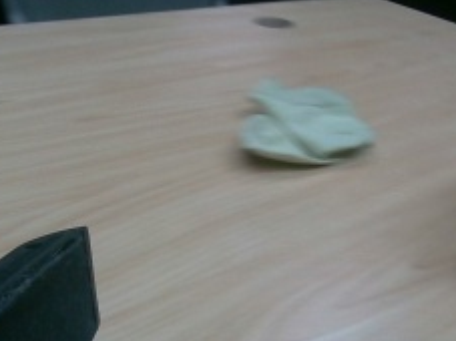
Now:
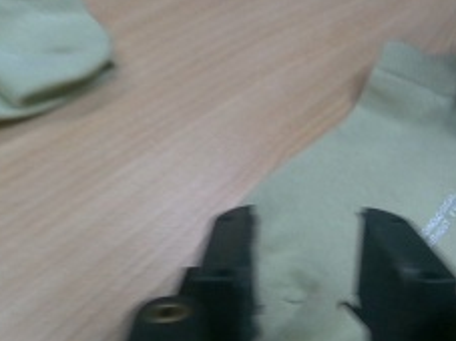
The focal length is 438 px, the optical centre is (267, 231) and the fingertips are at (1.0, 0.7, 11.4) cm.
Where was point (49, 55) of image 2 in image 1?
[336, 135]
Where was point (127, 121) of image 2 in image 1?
[378, 174]
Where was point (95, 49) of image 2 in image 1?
[362, 133]
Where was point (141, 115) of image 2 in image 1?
[386, 172]
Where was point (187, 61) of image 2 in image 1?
[412, 147]
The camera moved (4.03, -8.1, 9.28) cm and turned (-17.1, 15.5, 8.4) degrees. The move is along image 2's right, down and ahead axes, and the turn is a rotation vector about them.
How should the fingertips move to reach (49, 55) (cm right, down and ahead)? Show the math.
Same point in image 1: (336, 135)
Lens distortion: small
With the camera's turn undone = (336, 135) rotated by (17.1, -15.5, -8.4) degrees = (190, -18)
Disparity in x = 190 - 49 = 141 px
Pixels from centre = 190 - 267 = -77 px
Depth = (focal length · move right - pixels from centre · move ahead) / disparity = (438 · 4.03 - (-77) · 9.28) / 141 = (1765.14 - (-714.56)) / 141 = 2479.7 / 141 = 17.6 cm
Right of the camera ≈ -8.9 cm
Down from the camera ≈ -7.2 cm
Offset = (right, down, depth) - fingertips = (-8.9, -7.2, 17.6) - (1.0, 0.7, 11.4) = (-9.9, -7.9, 6.2) cm
If I closed now, would that point be between the fingertips? no
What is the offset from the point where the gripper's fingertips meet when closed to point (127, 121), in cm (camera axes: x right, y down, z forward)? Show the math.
Same point in image 1: (378, 174)
Lens distortion: small
With the camera's turn undone = (378, 174) rotated by (17.1, -15.5, -8.4) degrees = (241, 27)
Disparity in x = 241 - 127 = 114 px
Pixels from centre = 241 - 267 = -26 px
Depth = (focal length · move right - pixels from centre · move ahead) / disparity = (438 · 4.03 - (-26) · 9.28) / 114 = (1765.14 - (-241.28)) / 114 = 2006.42 / 114 = 17.6 cm
Right of the camera = (x - centre x) · depth / focal length = (127 - 267) · 17.6 / 438 = -5.6 cm
Down from the camera = (y - centre y) · depth / focal length = (121 - 231) · 17.6 / 438 = -4.4 cm
Offset = (right, down, depth) - fingertips = (-5.6, -4.4, 17.6) - (1.0, 0.7, 11.4) = (-6.6, -5.1, 6.2) cm
If I closed now, would that point be between the fingertips? no
